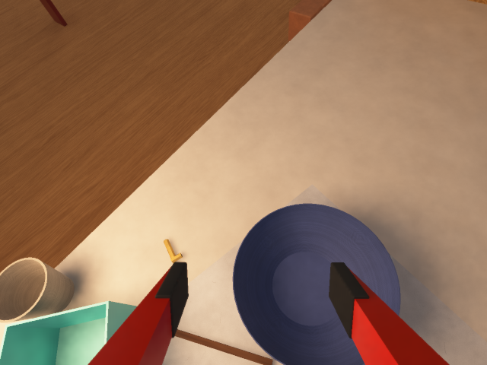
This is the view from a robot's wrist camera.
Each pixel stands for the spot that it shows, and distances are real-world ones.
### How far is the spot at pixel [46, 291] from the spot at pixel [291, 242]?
0.352 m.

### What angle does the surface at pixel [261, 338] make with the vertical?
21 degrees.

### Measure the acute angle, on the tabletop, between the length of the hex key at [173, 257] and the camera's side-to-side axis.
59 degrees.

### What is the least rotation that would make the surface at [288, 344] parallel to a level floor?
56 degrees.

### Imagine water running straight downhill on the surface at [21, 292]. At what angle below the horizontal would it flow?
80 degrees.

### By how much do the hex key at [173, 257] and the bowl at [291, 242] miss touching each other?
0.120 m.

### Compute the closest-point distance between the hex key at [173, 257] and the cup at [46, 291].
0.155 m.

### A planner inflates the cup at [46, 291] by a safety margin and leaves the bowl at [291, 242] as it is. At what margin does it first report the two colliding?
0.259 m.

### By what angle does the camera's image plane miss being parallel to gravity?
60 degrees.

